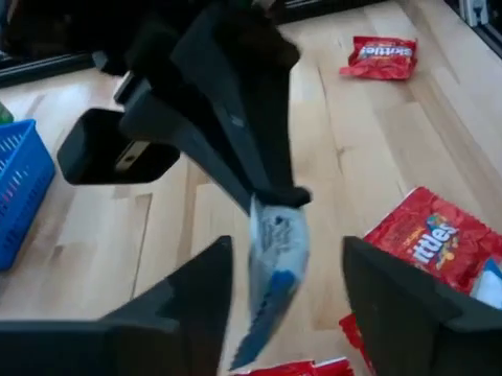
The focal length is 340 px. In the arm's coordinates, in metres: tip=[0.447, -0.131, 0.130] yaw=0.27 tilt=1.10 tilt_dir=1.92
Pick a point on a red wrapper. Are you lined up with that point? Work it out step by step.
Red wrapper: at (382, 59)
Spot straight below the gripper: (289, 250)
Gap right in the image ≈ 0.109 m
Gap up in the image ≈ 0.292 m
Image right, in the arm's axes = (cos(yaw), sin(yaw)) = (cos(0.27), sin(0.27)) = (0.964, 0.267)
Image up, in the arm's axes = (-sin(yaw), cos(yaw)) = (-0.267, 0.964)
Move = gap right * image right + gap up * image up = 0.109 * (0.964, 0.267) + 0.292 * (-0.267, 0.964) = (0.027, 0.311) m
Target = tip + move = (0.447, -0.131) + (0.027, 0.311) = (0.474, 0.180) m
Distance to move = sqrt(0.027^2 + 0.311^2) = 0.312 m
Lined up (within 0.02 m)? 0.312 >= 0.02, so no
